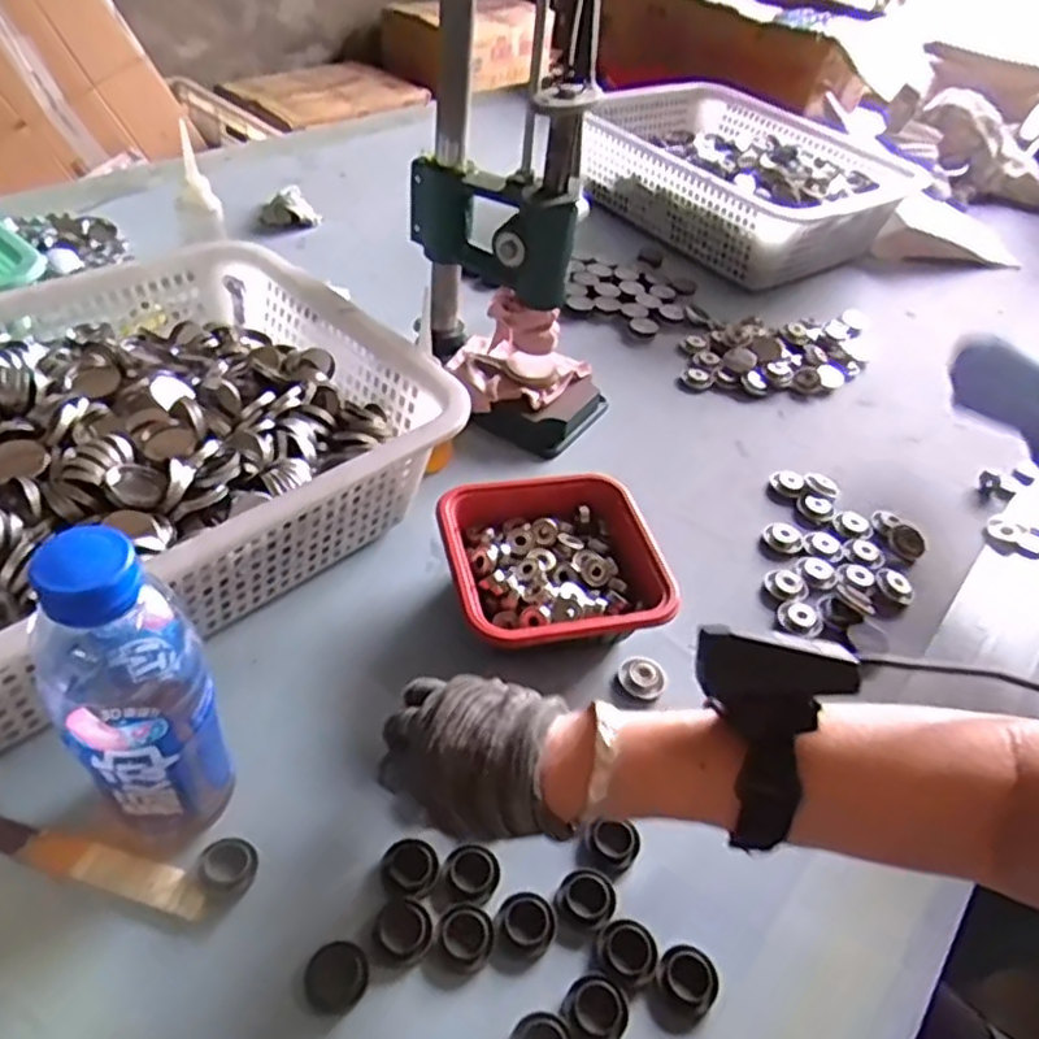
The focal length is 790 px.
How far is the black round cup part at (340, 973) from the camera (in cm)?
40.6
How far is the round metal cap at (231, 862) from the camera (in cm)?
43.8
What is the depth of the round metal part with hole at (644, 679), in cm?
56.5
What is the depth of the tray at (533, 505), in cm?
58.8
